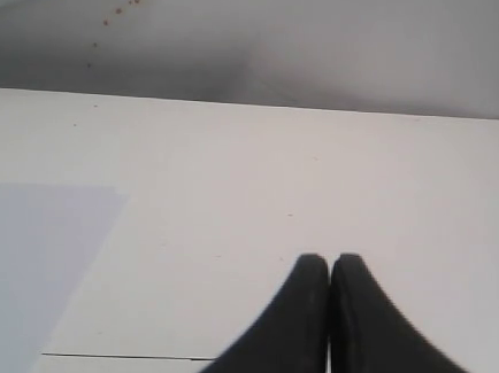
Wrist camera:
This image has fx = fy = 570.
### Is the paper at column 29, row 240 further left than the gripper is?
yes

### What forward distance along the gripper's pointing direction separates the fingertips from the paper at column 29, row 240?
310 mm

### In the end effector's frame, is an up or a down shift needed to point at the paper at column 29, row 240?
down

